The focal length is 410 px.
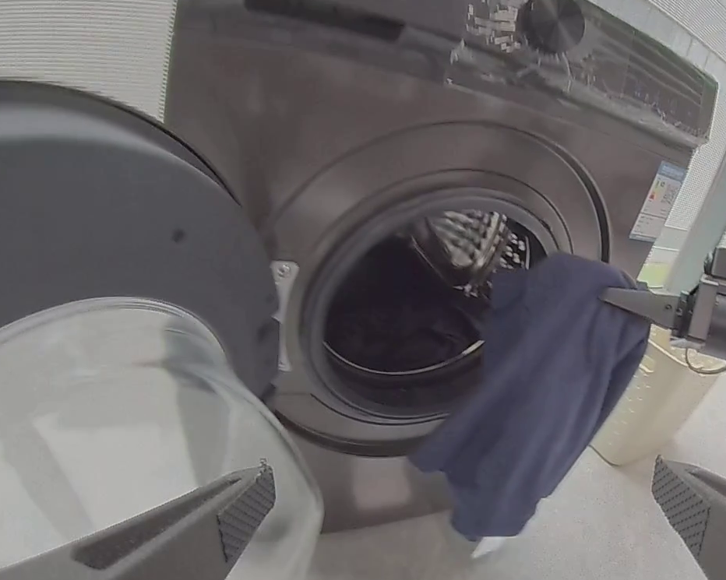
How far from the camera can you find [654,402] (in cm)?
72.5

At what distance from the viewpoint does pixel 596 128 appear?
34.8cm

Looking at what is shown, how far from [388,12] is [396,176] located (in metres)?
0.140

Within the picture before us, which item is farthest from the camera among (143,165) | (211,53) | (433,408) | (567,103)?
(433,408)

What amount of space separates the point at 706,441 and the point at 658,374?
22.06 inches

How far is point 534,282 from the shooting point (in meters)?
0.364

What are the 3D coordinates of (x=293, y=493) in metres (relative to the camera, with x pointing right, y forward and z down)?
(-0.054, 0.277, 0.144)

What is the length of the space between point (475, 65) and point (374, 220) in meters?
0.164

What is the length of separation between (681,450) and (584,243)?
36.88 inches

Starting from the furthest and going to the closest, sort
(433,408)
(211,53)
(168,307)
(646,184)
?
(433,408) → (646,184) → (211,53) → (168,307)

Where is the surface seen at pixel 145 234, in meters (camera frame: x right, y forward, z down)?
(-0.103, 0.184, -0.024)

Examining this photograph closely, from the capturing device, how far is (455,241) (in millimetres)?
769

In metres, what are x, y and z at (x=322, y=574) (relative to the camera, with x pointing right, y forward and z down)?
(-0.085, 0.604, 0.468)

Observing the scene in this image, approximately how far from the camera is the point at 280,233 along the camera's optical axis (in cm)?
36.5

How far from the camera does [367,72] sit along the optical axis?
0.294 m

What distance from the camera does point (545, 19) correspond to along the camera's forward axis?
27.5 cm

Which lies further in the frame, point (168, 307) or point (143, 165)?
point (168, 307)

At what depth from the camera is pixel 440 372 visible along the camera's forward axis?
589 mm

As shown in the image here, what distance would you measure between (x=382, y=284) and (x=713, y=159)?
191.2 centimetres

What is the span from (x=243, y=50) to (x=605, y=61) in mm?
326

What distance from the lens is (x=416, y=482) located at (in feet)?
2.051

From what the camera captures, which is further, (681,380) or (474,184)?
(681,380)

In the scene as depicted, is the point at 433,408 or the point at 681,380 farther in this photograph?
the point at 681,380
